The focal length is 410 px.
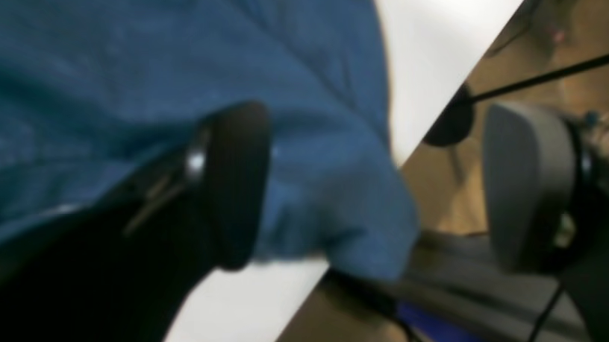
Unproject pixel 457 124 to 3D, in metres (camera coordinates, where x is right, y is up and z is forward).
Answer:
(0.432, 0.130, 1.087)

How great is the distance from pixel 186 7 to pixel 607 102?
5.300ft

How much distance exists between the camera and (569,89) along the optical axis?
126.8 cm

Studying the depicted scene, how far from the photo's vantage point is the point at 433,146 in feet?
3.534

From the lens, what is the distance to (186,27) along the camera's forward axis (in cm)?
23.7

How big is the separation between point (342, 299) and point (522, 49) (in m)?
0.961

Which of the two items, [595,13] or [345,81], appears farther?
[595,13]

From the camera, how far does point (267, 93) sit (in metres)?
0.237

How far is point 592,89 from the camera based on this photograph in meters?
1.298

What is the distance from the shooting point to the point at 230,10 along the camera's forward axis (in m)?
0.239

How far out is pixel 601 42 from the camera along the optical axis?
1.309m

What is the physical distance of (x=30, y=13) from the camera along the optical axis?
219 millimetres

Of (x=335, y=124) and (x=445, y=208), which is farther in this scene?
(x=445, y=208)

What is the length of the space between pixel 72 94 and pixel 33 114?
1.9cm

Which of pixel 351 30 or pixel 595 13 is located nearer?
pixel 351 30

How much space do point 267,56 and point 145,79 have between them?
0.065m

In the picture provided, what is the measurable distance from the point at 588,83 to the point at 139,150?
1565 mm

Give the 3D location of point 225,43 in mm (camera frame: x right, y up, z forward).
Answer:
(-44, 73, 240)

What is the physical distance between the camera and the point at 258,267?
0.801 feet

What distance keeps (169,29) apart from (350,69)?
108 mm

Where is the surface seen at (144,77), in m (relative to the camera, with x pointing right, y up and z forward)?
(-0.082, 0.049, 0.229)
